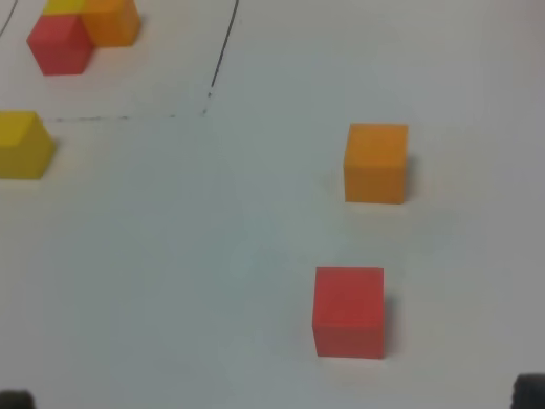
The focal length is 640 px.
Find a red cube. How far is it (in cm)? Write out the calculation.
Location: (349, 310)
Edges: (349, 267), (349, 357)
Apparent span = 357 − 267 = 90 px
Real span ≈ 5.4 cm
Distance from the camera = focal length × real span ÷ apparent span = 640 × 5.4 ÷ 90 = 38.4 cm
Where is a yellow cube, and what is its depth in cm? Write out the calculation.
Location: (15, 143)
Edges: (15, 111), (15, 178)
Apparent span = 178 − 111 = 67 px
Real span ≈ 5.4 cm
Distance from the camera = focal length × real span ÷ apparent span = 640 × 5.4 ÷ 67 = 51.6 cm
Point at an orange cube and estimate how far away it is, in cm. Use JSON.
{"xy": [377, 162], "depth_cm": 42.9}
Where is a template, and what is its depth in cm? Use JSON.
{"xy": [155, 79], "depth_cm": 58.9}
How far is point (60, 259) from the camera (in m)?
0.472
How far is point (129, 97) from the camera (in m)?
0.579
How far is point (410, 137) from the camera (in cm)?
49.4
